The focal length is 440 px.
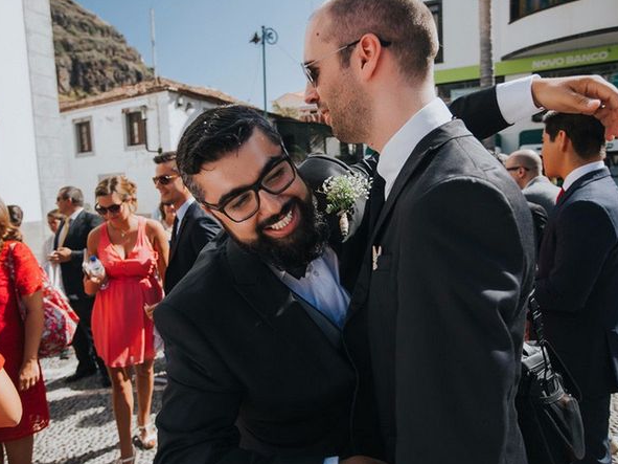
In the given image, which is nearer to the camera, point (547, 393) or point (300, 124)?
point (547, 393)

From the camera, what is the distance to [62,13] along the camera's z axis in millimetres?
60325

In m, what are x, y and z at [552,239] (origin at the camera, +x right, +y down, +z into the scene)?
(1.48, 0.04, 2.69)

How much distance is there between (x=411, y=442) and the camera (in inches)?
39.9

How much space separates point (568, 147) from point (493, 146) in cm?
1274

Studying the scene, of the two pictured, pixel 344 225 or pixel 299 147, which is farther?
pixel 299 147

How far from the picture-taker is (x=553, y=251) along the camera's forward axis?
8.80 ft

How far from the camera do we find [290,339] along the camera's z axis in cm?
145

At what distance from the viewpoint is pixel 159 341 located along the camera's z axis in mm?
3955

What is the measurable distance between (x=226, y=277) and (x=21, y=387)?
8.00 ft

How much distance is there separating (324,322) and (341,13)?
105 cm

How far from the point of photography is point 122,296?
3.91 m

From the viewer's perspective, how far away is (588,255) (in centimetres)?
238

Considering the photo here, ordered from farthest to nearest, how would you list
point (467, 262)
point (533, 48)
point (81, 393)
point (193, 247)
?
point (533, 48) > point (81, 393) > point (193, 247) > point (467, 262)

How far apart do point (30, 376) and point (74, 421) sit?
67.6 inches

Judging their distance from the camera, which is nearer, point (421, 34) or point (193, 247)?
point (421, 34)

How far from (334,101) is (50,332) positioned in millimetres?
3044

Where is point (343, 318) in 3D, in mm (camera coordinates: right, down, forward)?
(132, 333, 1702)

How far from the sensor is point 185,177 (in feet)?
5.68

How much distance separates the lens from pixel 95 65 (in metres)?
54.9

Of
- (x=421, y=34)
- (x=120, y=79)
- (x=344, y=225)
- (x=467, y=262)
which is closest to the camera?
(x=467, y=262)

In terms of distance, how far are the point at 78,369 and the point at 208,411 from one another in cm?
509

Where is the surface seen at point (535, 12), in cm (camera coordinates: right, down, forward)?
(817, -791, 1589)
